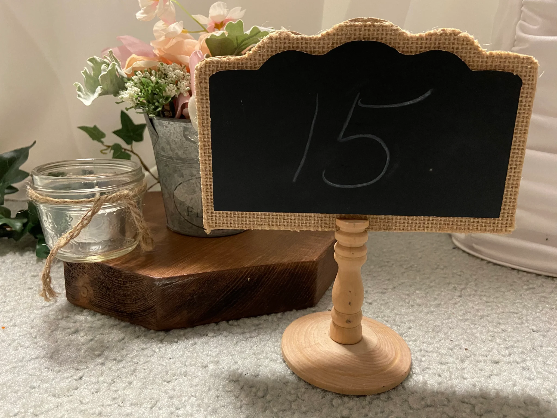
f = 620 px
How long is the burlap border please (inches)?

7.5 inches

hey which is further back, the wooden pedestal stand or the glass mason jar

The glass mason jar

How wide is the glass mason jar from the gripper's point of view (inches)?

3.1 inches

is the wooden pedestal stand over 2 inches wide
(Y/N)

Y

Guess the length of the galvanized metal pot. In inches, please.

3.8 inches

